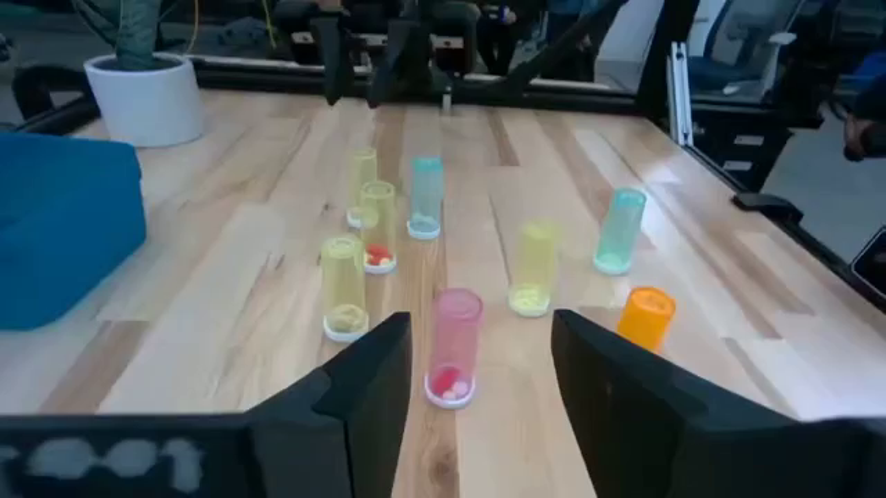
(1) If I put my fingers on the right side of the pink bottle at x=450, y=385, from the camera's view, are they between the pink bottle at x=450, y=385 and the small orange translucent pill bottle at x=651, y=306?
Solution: yes
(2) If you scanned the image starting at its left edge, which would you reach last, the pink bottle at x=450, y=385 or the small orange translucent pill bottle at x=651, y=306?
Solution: the small orange translucent pill bottle
